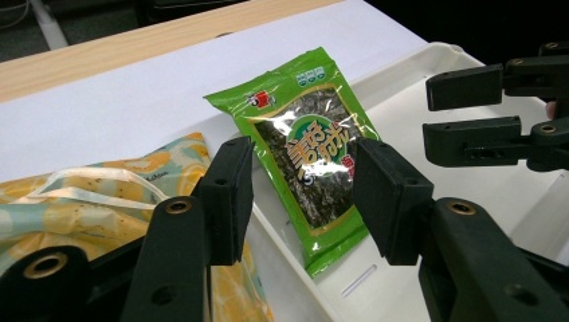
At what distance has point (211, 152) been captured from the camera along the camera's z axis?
0.256m

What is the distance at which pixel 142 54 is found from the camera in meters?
0.349

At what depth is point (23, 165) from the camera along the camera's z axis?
22.8cm

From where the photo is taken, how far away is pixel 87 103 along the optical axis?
0.272 metres

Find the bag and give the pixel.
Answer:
(87, 195)

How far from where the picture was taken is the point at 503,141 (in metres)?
0.130

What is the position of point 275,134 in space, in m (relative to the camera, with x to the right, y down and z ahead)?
(-0.006, -0.019, 0.213)

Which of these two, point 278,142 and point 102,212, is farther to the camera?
point 278,142

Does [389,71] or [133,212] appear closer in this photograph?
[133,212]

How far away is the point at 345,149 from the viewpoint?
0.232m

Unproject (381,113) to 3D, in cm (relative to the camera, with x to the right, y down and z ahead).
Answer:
(10.5, -5.2, 31.5)

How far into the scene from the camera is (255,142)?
0.663 ft

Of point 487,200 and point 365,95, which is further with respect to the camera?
point 365,95

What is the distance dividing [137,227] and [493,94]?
214 millimetres

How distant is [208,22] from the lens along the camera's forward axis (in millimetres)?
406

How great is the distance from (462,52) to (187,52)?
1.043 feet

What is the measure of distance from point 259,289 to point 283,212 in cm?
6.3

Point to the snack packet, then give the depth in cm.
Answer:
(309, 161), 21.8 cm

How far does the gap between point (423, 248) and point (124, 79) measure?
0.317 meters
